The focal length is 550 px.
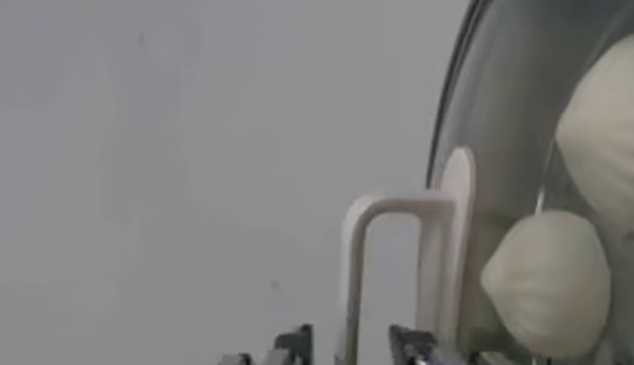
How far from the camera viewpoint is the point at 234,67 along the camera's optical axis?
1.662ft

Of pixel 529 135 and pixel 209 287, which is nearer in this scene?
pixel 529 135

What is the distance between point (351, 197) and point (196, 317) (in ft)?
0.62

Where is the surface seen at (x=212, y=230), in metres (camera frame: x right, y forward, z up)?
(-0.098, 0.518, -0.046)

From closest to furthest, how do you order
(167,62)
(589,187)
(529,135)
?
(589,187), (529,135), (167,62)

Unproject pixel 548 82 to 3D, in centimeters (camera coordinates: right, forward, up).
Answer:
(11.9, 28.1, 5.1)

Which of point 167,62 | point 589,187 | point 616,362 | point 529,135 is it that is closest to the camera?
point 589,187

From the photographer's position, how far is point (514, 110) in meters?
0.30

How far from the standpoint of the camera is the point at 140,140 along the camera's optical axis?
0.51 metres

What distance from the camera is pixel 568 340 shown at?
259 millimetres

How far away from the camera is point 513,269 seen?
0.907ft

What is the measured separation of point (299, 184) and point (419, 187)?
0.373ft

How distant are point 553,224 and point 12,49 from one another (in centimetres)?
48.9

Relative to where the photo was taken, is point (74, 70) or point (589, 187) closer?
point (589, 187)

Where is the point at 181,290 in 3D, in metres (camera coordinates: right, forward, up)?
(-0.130, 0.522, -0.104)

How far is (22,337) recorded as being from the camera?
0.53m

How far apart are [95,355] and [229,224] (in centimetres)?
18.8

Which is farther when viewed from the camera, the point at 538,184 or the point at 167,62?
the point at 167,62

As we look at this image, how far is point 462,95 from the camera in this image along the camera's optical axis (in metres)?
0.30

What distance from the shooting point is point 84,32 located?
0.51 meters

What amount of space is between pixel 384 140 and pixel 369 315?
6.69 inches

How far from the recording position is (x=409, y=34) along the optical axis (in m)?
0.51

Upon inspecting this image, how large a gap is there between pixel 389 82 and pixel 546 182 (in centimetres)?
23.7
